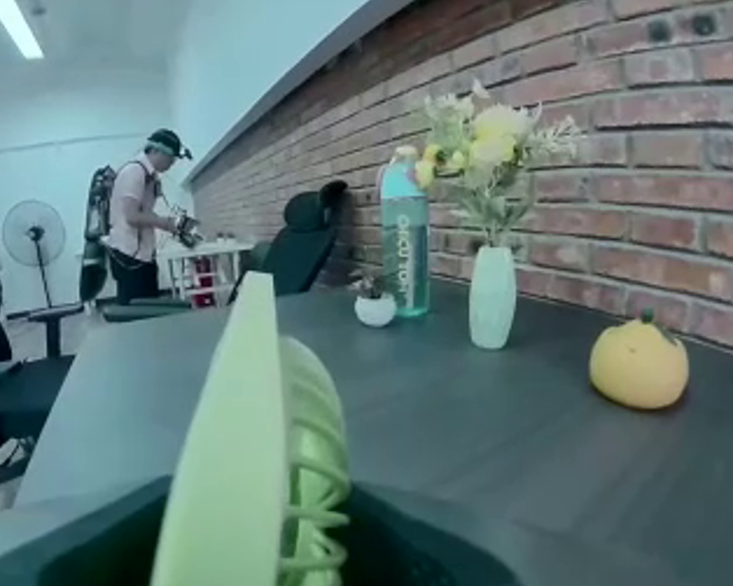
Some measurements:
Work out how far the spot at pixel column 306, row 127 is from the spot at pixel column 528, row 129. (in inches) Roughly 44.9in
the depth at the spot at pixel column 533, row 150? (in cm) Roughly 43.6cm
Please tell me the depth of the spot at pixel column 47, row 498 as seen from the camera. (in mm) Roughly 163mm
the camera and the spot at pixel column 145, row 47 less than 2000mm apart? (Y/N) N
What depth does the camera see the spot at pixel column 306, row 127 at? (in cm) Roughly 137.5cm
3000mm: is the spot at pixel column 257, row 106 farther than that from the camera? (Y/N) N
